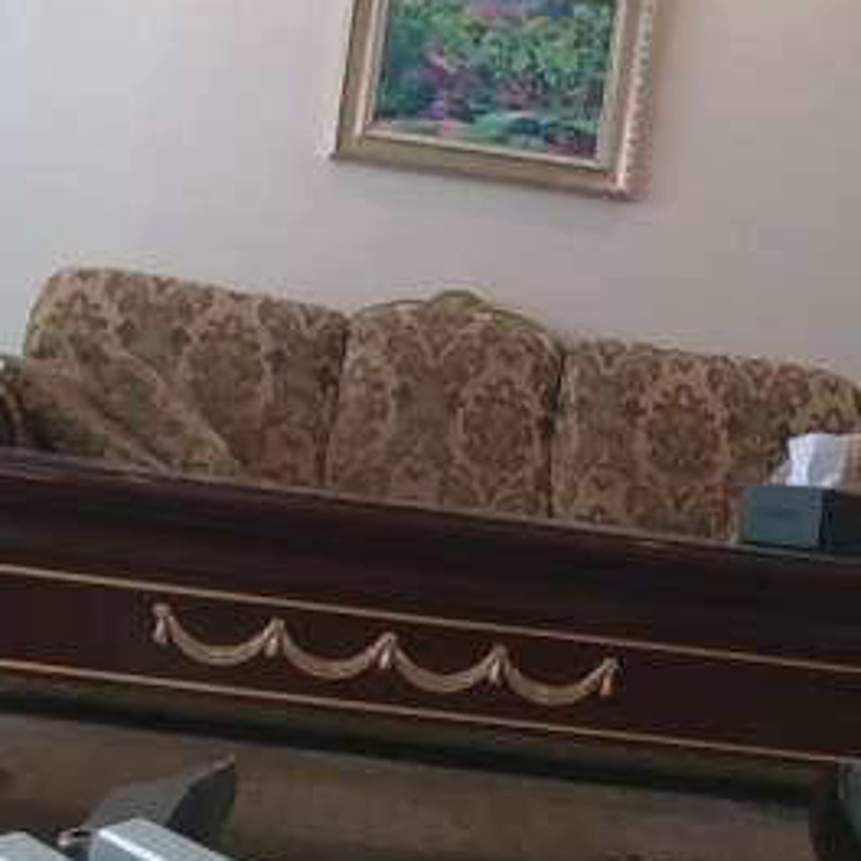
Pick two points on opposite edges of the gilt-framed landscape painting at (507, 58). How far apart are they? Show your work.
True size ≈ 78.3 cm
Endpoints: (355, 36), (645, 78)
Size in pixels = √((645 − 355)² + (78 − 36)²) = 293 px
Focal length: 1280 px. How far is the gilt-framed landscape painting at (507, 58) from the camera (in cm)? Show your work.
Depth = focal length × true size ÷ size in pixels = 1280 × 78.3 ÷ 293 = 342.1 cm
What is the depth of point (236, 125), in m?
3.38
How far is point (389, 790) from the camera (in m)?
2.24
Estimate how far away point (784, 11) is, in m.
3.45
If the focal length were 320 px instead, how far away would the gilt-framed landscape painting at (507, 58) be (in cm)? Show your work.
Depth = focal length × true size ÷ size in pixels = 320 × 78.3 ÷ 293 = 85.5 cm
